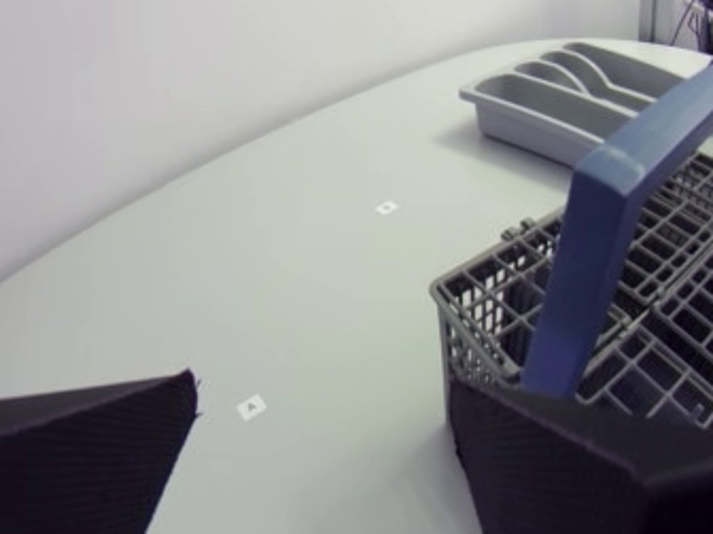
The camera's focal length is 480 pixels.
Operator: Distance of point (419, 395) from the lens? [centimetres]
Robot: 30.2 centimetres
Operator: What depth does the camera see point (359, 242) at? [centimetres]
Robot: 42.7 centimetres
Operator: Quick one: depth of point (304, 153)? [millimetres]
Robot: 570 millimetres
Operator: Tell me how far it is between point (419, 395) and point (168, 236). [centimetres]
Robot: 32.4 centimetres
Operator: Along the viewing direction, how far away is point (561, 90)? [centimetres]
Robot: 48.6 centimetres
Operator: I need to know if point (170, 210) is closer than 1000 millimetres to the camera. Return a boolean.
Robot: True
